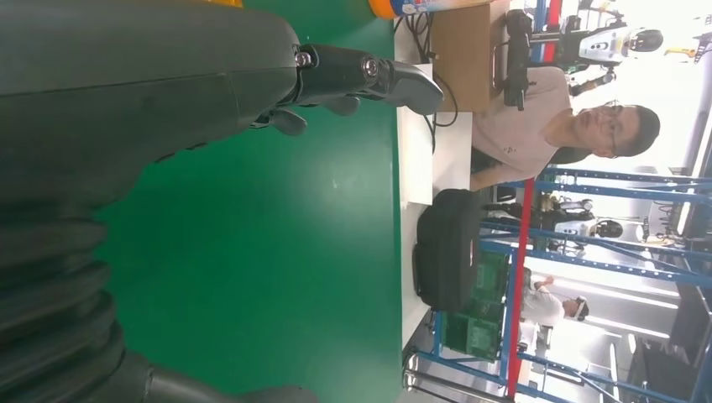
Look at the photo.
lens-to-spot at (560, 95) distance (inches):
46
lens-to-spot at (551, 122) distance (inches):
46
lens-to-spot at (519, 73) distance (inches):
29
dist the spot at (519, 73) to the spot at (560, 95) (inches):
21
